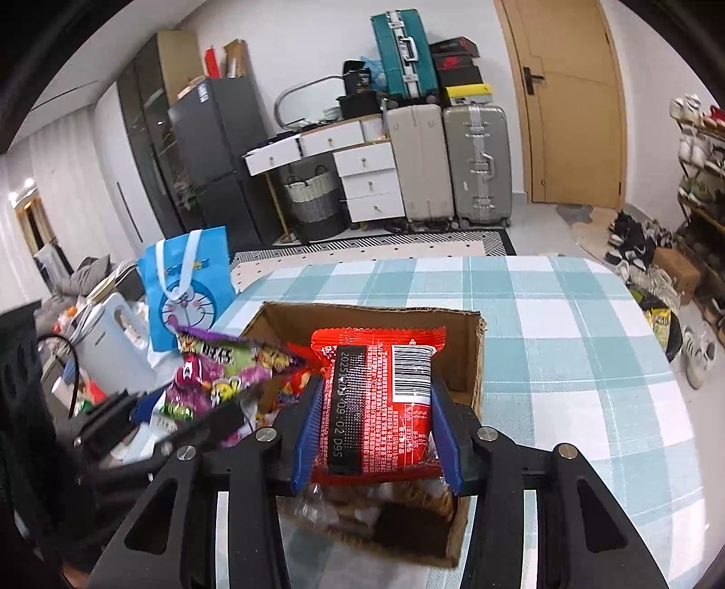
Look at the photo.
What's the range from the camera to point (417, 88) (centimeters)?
about 160.1 cm
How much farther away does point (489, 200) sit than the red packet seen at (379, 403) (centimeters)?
about 153.2 cm
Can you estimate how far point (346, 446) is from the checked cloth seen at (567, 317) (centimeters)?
about 34.6 cm
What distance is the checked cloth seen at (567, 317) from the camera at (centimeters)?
about 31.4 cm
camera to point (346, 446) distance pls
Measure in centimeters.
about 10.6 cm
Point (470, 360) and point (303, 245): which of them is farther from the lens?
point (303, 245)
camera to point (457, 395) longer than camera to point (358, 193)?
nope
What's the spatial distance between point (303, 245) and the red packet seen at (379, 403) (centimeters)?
about 223.7 cm
